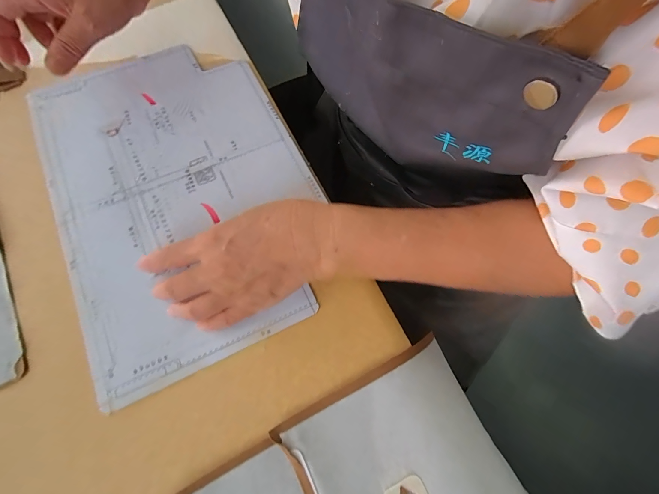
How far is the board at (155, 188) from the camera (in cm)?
31.1
